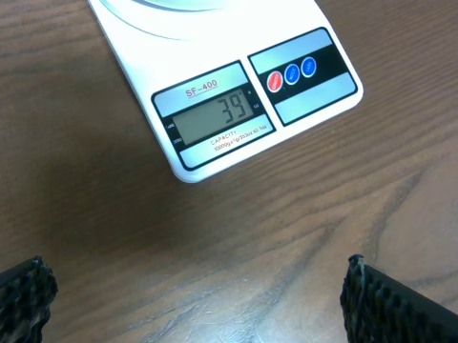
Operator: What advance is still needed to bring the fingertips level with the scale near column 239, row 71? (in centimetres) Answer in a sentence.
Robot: Moving straight along its axis, the tool tip reaches the level of the scale near column 239, row 71 after 14.7 centimetres.
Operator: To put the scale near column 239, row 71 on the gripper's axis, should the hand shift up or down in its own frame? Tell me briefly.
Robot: Go up.
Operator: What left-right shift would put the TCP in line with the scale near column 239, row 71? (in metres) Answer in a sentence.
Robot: Seen from the wrist camera, the scale near column 239, row 71 is offset from the fingertips by 0.027 metres to the right.
